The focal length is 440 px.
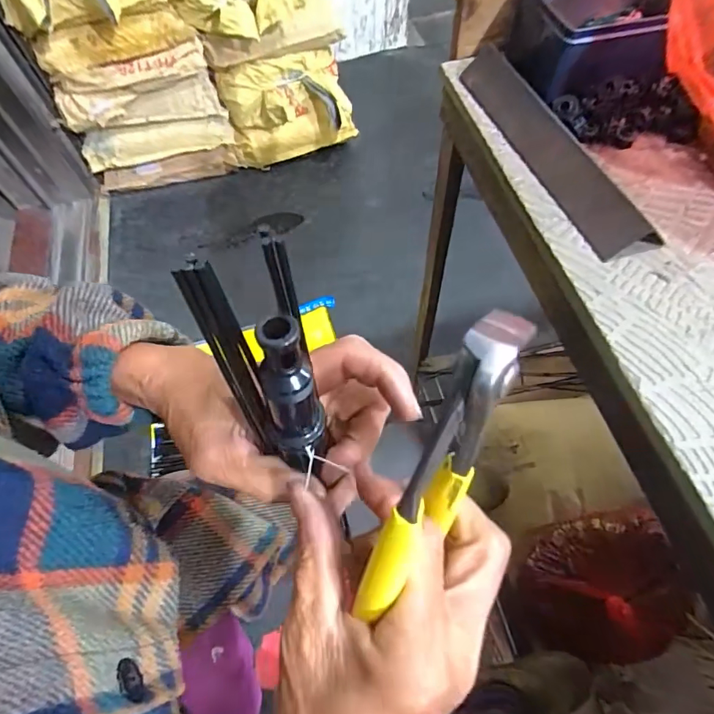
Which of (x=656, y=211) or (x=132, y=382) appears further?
(x=656, y=211)

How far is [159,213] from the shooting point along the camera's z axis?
5.178 feet

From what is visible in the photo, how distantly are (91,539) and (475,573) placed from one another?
0.185 meters

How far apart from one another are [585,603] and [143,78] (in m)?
1.679

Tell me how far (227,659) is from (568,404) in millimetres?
937

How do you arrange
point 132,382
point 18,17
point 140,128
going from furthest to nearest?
point 140,128, point 18,17, point 132,382

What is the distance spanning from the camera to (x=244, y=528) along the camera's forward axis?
1.207 feet

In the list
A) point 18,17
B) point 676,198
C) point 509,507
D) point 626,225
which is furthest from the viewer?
point 18,17

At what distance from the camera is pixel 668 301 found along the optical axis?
30.3 cm

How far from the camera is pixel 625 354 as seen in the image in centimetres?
28.4

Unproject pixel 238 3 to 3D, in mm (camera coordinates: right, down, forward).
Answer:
(-317, -944, 1179)

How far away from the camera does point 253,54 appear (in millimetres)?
1330

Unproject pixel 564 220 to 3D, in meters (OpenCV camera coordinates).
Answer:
(0.158, -0.103, 0.335)

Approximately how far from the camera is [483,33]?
0.432 m

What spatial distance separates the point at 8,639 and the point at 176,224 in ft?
5.290

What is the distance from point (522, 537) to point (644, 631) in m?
0.234

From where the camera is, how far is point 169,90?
4.283 feet

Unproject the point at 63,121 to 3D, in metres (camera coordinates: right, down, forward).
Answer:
(-0.873, -0.700, 1.315)

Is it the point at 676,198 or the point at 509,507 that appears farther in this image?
the point at 509,507

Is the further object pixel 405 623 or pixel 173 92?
pixel 173 92

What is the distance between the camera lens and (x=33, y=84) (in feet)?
4.128

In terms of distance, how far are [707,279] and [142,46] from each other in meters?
1.521

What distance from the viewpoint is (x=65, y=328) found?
24.7 cm
